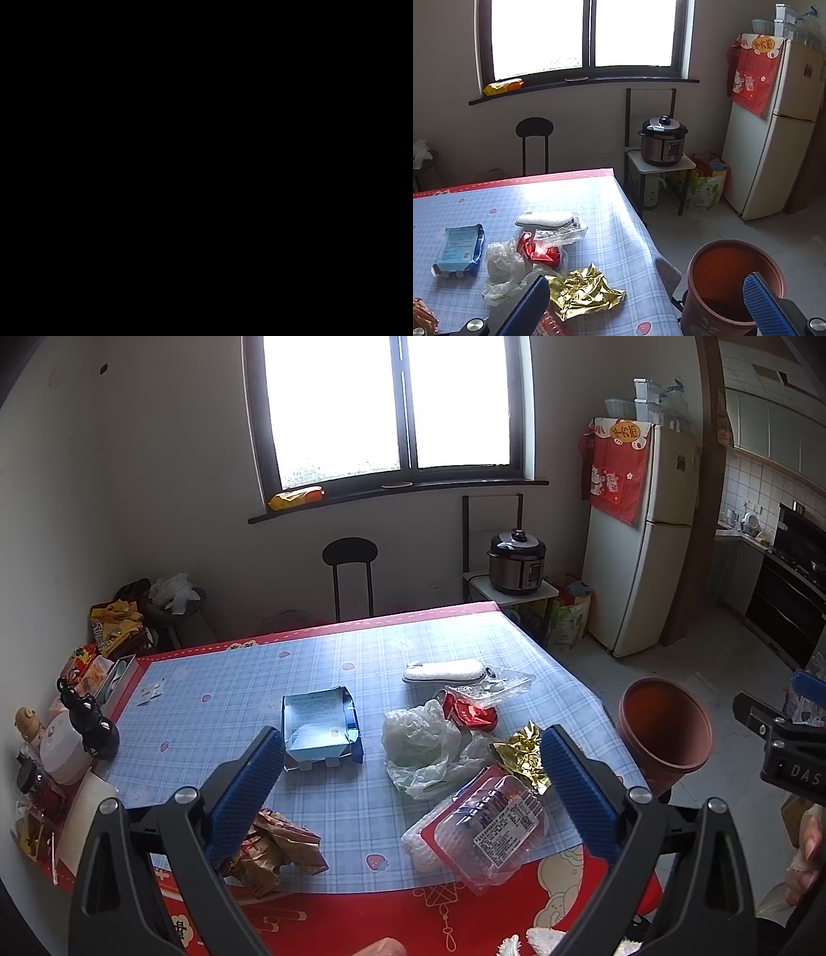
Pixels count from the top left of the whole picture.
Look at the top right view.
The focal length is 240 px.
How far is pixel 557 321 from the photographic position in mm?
334

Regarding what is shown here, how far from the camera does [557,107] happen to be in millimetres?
1506

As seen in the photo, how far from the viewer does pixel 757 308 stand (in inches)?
3.13

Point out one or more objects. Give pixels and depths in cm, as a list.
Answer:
- brown bin (727, 289): 59.1 cm
- gold foil (583, 290): 40.9 cm

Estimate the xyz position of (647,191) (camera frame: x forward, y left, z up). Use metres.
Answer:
(1.706, -0.202, -0.169)

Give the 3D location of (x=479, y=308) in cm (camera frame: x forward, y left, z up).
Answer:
(37.9, 30.9, -27.8)

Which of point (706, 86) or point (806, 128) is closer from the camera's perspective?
point (806, 128)

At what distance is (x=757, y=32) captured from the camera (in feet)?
4.162

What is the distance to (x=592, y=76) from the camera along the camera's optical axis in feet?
5.192

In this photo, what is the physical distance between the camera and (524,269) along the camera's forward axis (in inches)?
16.10

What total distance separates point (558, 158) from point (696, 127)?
3.563ft

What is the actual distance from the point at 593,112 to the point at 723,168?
106.4 cm

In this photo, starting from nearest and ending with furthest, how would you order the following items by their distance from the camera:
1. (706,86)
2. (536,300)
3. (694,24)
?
(536,300)
(694,24)
(706,86)

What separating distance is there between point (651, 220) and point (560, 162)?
30.83 inches

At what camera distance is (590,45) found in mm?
1484

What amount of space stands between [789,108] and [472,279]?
1728 millimetres

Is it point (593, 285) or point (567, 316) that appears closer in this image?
point (567, 316)

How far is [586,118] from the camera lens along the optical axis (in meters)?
1.602
